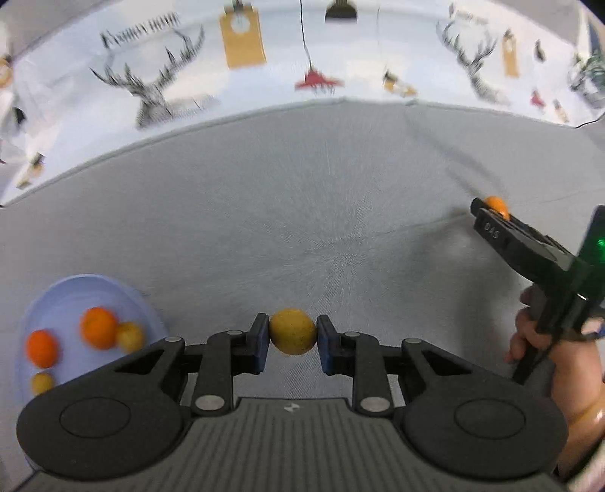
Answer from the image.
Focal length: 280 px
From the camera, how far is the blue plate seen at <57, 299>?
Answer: The camera is 198 mm from the blue plate seen at <57, 299>.
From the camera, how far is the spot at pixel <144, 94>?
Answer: The camera is 341 mm from the spot at pixel <144, 94>.
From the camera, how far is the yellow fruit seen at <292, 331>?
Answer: The camera is 128 mm from the yellow fruit seen at <292, 331>.
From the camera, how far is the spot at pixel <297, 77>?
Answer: The camera is 372 mm from the spot at pixel <297, 77>.
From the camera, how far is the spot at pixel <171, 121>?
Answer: The camera is 325 mm from the spot at pixel <171, 121>.
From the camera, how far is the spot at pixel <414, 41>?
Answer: The camera is 378 mm from the spot at pixel <414, 41>.
